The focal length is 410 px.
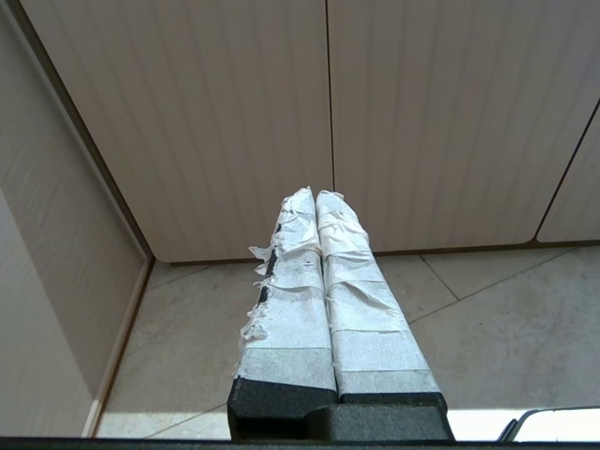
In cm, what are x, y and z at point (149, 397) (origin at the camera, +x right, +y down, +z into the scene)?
(-28.5, 32.8, 74.9)

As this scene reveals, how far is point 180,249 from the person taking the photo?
91.1 centimetres

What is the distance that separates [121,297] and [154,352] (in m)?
0.134

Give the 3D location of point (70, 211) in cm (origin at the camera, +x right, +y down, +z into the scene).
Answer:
(-39.3, -2.3, 67.3)

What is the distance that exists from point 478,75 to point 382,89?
0.142m

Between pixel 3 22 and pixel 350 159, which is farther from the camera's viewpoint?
pixel 350 159

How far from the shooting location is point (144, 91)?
0.626 metres

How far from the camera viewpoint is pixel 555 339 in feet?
2.568

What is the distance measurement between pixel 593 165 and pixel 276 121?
1.866 ft

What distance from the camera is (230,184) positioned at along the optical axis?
2.530 feet

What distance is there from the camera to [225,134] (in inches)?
27.11

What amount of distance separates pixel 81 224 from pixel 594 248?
106.6 centimetres

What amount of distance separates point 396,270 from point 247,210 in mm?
366

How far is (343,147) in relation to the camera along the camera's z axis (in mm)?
714

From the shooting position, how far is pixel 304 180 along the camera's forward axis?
2.510 ft

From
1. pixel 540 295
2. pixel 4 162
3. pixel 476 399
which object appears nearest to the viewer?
pixel 4 162

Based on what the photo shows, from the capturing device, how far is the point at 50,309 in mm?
603

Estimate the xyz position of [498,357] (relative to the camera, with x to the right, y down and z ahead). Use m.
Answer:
(0.370, 0.248, 0.766)

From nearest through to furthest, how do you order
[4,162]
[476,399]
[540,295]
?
[4,162] → [476,399] → [540,295]

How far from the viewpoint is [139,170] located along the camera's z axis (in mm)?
744

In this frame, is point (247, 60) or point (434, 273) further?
point (434, 273)

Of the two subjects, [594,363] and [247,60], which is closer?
[247,60]

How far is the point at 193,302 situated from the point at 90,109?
18.00 inches
